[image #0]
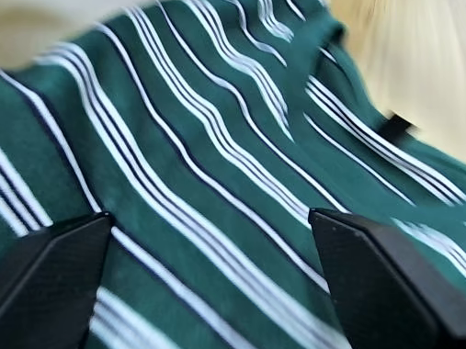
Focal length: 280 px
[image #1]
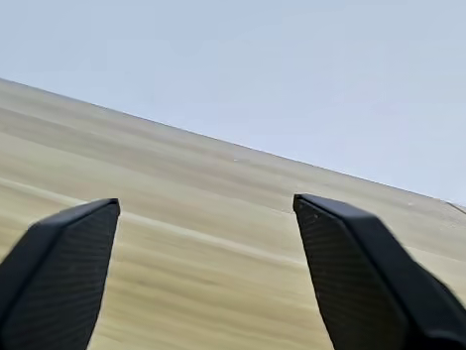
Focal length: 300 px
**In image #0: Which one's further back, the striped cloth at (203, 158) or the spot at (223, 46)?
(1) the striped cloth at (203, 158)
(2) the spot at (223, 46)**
2

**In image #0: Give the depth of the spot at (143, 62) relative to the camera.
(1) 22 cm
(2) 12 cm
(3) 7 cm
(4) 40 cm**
2

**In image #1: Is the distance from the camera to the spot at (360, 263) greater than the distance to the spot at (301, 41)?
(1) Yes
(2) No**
2

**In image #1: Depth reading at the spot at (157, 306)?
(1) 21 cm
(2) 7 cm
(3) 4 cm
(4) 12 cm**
1

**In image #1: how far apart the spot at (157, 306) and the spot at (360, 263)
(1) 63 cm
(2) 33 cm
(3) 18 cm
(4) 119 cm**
3

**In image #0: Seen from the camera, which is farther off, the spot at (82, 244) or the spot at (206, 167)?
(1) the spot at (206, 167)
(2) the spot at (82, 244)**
1

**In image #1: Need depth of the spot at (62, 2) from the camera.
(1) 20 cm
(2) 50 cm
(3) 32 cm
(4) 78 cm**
2

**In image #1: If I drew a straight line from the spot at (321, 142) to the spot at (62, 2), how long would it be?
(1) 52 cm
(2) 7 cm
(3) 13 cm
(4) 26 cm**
1

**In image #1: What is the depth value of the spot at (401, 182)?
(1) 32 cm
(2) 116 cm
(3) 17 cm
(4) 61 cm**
4

